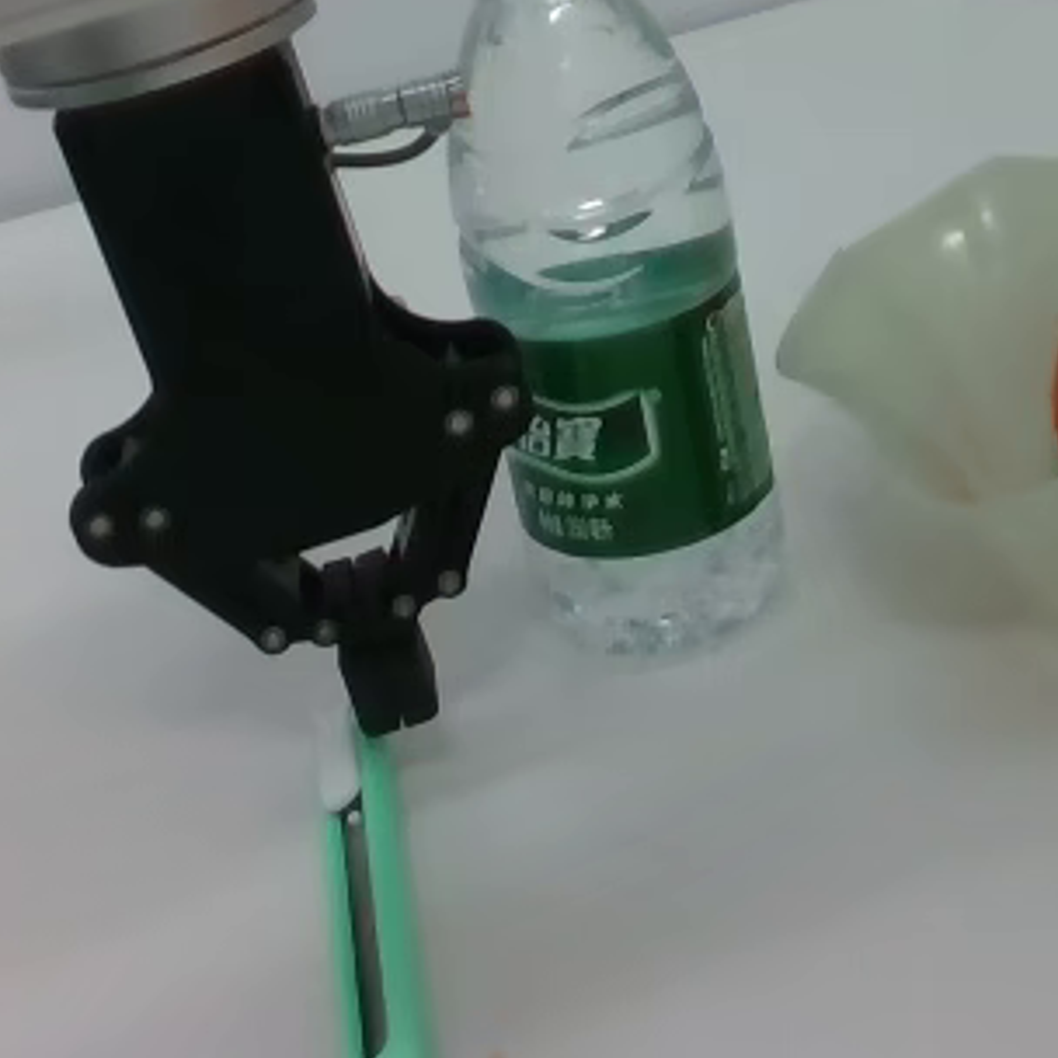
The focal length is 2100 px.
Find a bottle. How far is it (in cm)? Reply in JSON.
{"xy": [586, 161], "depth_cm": 43.3}
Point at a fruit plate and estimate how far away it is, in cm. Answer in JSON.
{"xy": [934, 325], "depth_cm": 53.2}
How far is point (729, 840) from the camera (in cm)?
41.0
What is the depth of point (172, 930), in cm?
41.2
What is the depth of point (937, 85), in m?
0.818
